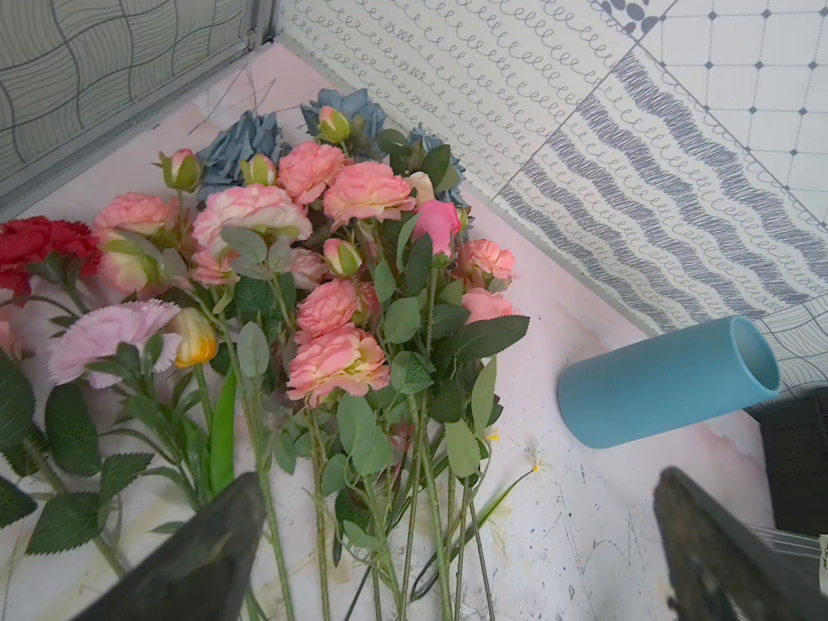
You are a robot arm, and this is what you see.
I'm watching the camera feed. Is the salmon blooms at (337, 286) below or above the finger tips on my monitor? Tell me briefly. In the image, the salmon blooms at (337, 286) is above the finger tips.
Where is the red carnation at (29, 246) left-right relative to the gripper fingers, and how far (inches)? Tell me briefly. Something like 11.1 inches left.
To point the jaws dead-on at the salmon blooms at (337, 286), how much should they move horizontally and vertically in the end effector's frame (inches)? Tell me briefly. Move 3.9 inches left and 2.9 inches down.
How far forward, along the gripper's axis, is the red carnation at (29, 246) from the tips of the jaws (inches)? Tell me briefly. 7.0 inches in the pointing direction.
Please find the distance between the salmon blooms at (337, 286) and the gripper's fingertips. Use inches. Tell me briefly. 10.1 inches, roughly.
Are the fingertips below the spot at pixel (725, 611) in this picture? No.
